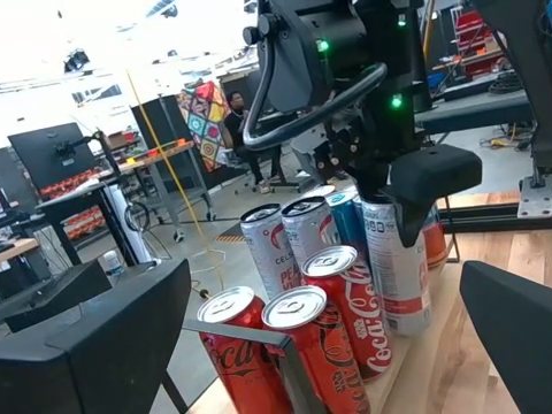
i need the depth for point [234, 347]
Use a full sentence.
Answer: Relative to the camera, point [234, 347] sits at a depth of 312 mm.
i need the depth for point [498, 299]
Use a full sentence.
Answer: Relative to the camera, point [498, 299] sits at a depth of 87 mm.
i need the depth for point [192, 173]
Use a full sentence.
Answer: Relative to the camera, point [192, 173] sits at a depth of 4833 mm.
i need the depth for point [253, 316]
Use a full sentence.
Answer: Relative to the camera, point [253, 316] sits at a depth of 321 mm.
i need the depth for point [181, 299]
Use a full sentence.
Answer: Relative to the camera, point [181, 299] sits at a depth of 102 mm.
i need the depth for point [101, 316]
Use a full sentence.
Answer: Relative to the camera, point [101, 316] sits at a depth of 71 mm.
